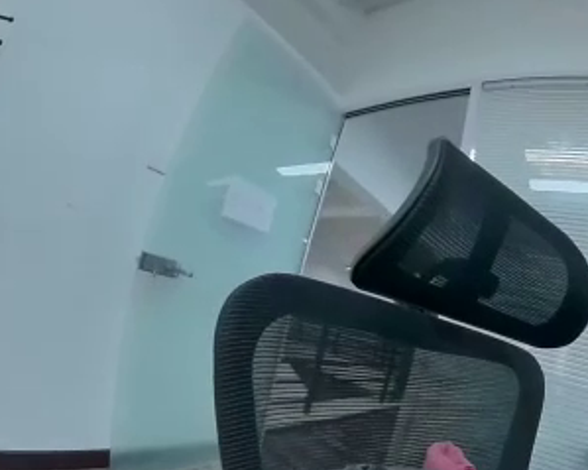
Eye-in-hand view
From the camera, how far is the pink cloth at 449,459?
9.3 inches.
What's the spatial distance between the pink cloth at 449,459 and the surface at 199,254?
52.8 inches.
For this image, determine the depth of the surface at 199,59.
57.0 inches.
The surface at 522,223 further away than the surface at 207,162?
No.
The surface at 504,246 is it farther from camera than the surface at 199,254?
No.
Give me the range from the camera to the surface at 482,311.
12.2 inches.
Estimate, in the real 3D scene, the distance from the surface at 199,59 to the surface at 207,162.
20.3 inches.
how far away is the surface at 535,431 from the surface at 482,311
11.1 inches.
